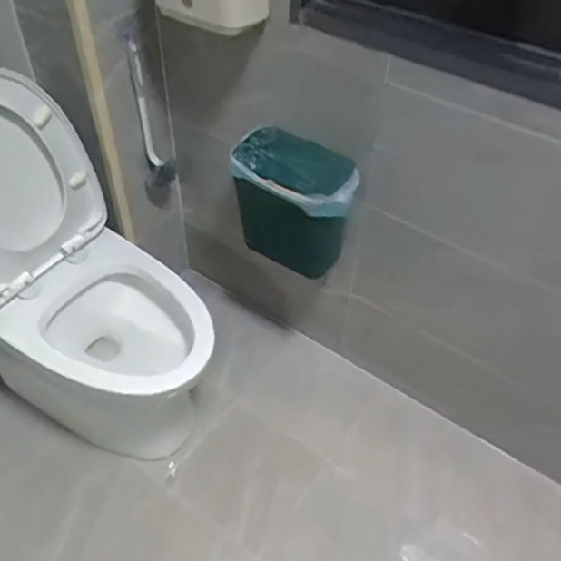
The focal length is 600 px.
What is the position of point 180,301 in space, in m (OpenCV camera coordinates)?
(-0.234, 0.050, 1.389)

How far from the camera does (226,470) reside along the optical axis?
1.57 m

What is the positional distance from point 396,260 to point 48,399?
99.0 centimetres

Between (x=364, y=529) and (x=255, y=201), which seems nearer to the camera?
(x=255, y=201)

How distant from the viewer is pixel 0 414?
5.724 feet

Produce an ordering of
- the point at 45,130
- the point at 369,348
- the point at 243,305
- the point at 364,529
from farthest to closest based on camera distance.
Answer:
the point at 243,305
the point at 369,348
the point at 364,529
the point at 45,130

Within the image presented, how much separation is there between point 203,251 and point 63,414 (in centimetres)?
64.8

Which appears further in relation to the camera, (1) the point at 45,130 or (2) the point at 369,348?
(2) the point at 369,348

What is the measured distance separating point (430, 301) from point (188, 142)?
2.480 feet

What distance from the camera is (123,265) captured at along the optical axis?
4.810 feet

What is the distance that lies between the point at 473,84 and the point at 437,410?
3.172 ft

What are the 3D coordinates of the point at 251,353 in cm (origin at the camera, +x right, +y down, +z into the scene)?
(-8.6, 22.0, 179.7)

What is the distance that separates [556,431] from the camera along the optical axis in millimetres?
1381

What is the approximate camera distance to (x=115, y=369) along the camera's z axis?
153.0cm

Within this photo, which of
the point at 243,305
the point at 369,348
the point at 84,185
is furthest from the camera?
the point at 243,305

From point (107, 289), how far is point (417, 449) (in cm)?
95.5

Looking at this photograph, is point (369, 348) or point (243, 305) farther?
point (243, 305)

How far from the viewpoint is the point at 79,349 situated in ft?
4.94

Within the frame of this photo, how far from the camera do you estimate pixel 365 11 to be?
1.05m

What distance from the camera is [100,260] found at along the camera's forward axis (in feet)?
4.76

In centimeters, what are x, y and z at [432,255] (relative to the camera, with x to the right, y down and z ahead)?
(35.8, -5.9, 140.4)

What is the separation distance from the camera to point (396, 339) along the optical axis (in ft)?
5.45

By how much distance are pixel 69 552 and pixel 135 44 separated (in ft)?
3.70
